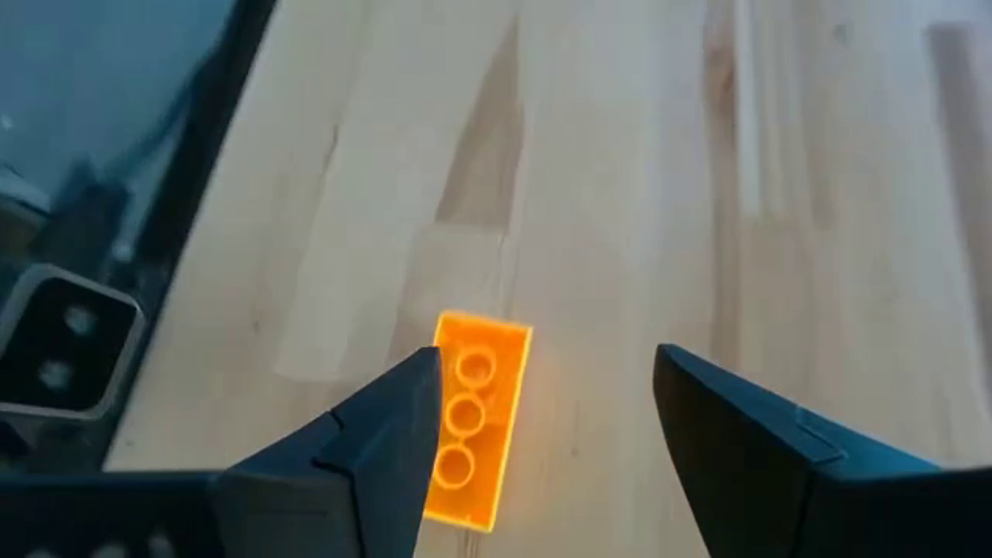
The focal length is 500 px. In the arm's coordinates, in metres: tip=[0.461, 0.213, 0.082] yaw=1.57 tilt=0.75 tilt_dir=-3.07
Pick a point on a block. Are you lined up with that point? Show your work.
Block: pixel (470, 439)
Where the gripper would land if lowered vertically: (547, 415)
Gap right in the picture ≈ -0.025 m
Gap up in the picture ≈ -0.010 m
Picture right, in the arm's axes = (cos(yaw), sin(yaw)) = (cos(1.57), sin(1.57)) = (0.001, 1.000)
Picture up, in the arm's axes = (-sin(yaw), cos(yaw)) = (-1.000, 0.001)
Move = gap right * picture right + gap up * picture up = -0.025 * (0.001, 1.000) + (-0.010) * (-1.000, 0.001) = (0.010, -0.025) m
Goal = tip + move = (0.461, 0.213) + (0.010, -0.025) = (0.471, 0.188) m
Distance to move = sqrt(0.010^2 + (-0.025)^2) = 0.027 m
Lined up (within 0.02 m)? 0.027 >= 0.02, so no
